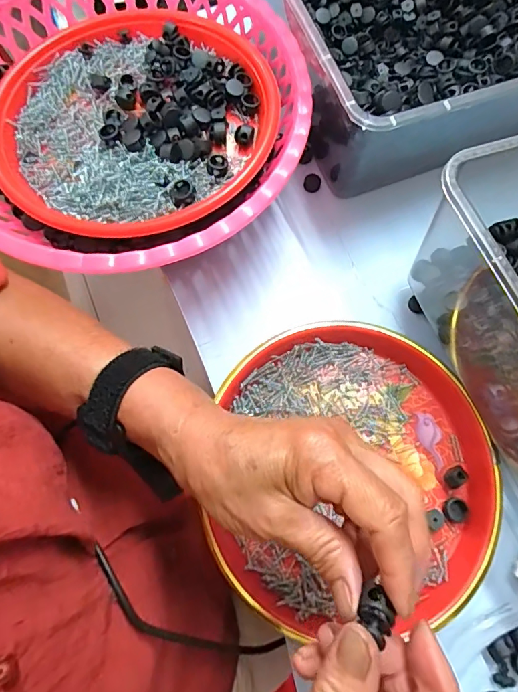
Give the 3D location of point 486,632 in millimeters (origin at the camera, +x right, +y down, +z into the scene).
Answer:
(158, 188, 336)

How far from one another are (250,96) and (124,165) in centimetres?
12.6

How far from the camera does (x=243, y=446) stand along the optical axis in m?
0.222

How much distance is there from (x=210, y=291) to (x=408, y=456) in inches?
8.78

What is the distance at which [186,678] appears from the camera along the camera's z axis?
38.6 centimetres

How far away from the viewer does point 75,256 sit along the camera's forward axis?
30.4cm

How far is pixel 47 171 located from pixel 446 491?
41.2 cm

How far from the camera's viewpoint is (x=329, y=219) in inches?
17.14

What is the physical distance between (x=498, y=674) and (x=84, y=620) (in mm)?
275

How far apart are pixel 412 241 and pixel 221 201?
0.204 m

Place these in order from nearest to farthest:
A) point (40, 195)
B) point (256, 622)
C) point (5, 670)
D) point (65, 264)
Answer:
point (5, 670)
point (65, 264)
point (40, 195)
point (256, 622)

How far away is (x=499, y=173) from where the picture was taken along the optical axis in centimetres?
41.5

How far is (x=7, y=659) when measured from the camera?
0.758 feet

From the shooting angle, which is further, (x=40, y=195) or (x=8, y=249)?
(x=40, y=195)

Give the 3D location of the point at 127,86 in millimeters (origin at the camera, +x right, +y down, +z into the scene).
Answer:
(-117, -238, 372)

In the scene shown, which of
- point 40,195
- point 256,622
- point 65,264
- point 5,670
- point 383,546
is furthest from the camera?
point 256,622

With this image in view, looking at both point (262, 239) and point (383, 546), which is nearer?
point (383, 546)

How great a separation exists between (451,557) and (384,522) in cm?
19.5

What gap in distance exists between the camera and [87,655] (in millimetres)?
281

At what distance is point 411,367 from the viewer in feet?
1.270

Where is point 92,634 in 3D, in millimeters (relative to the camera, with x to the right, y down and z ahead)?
(-93, 156, 286)

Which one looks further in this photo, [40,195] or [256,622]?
[256,622]

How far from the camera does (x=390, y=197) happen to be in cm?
43.6
